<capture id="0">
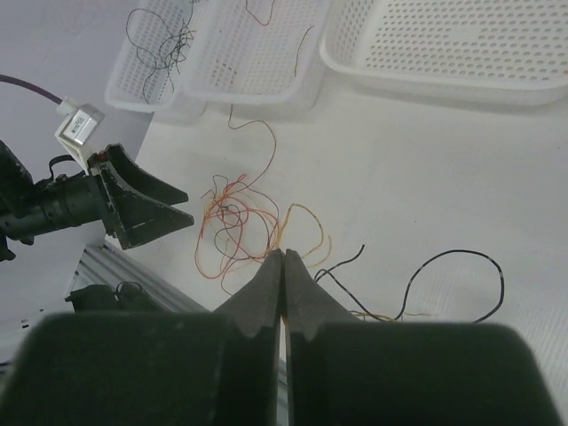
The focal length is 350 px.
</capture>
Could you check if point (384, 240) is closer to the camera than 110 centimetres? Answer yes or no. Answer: yes
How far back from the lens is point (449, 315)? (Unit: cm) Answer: 42.4 centimetres
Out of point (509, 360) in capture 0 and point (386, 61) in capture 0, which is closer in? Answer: point (509, 360) in capture 0
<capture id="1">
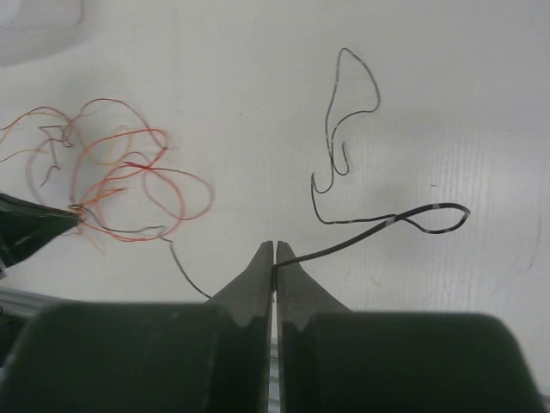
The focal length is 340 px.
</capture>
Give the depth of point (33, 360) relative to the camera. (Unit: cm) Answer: 3.0 centimetres
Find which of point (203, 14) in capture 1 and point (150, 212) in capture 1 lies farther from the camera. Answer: point (150, 212) in capture 1
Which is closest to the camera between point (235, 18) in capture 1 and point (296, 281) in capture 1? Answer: point (296, 281) in capture 1
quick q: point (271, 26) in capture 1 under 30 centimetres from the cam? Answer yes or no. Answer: no
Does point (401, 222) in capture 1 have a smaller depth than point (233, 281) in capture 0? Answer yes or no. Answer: yes
